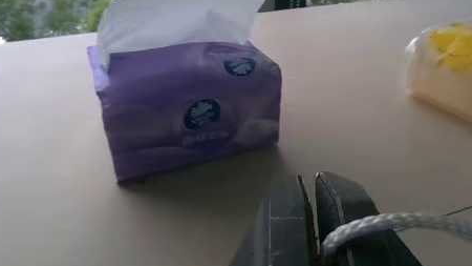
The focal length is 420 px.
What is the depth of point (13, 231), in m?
0.229
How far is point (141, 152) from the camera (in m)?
0.259
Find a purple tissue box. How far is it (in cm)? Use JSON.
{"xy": [186, 101], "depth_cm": 25.8}
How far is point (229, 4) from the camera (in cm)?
29.6
